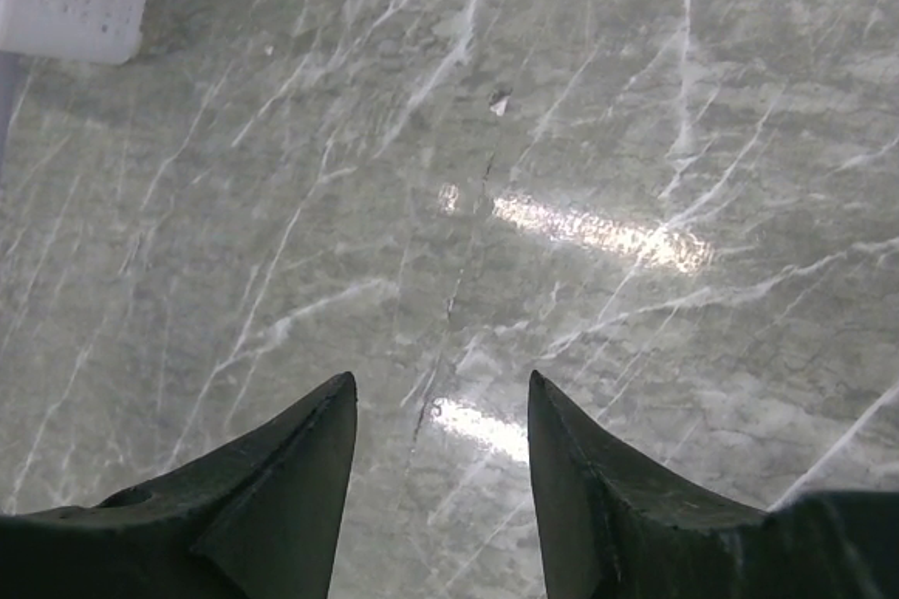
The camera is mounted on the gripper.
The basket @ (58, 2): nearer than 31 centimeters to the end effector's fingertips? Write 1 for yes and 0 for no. 0
